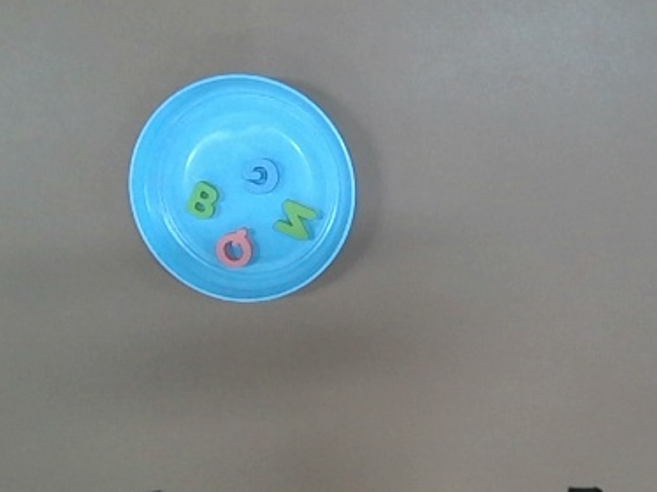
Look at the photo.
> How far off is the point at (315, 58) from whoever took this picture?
I'd say 599 millimetres.
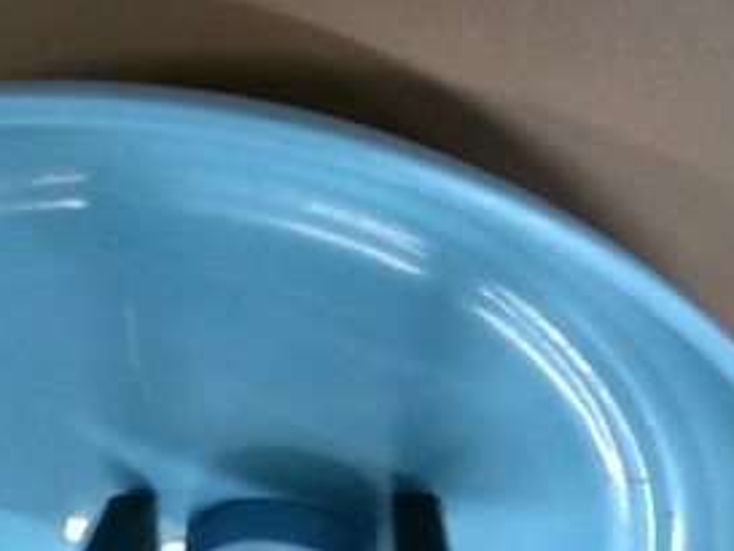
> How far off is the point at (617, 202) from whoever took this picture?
I'd say 134 millimetres.
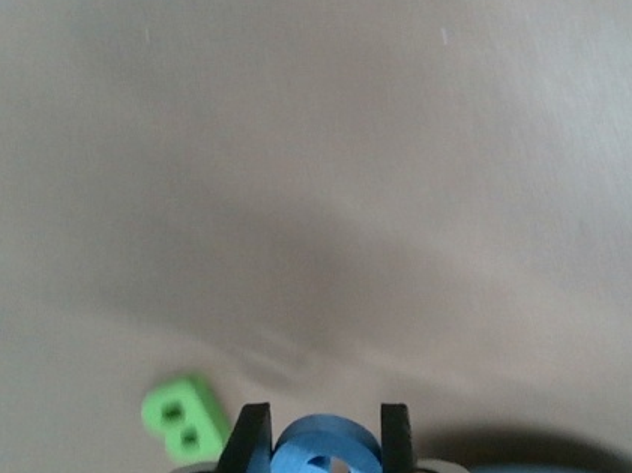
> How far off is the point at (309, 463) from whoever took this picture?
I'd say 156 millimetres.
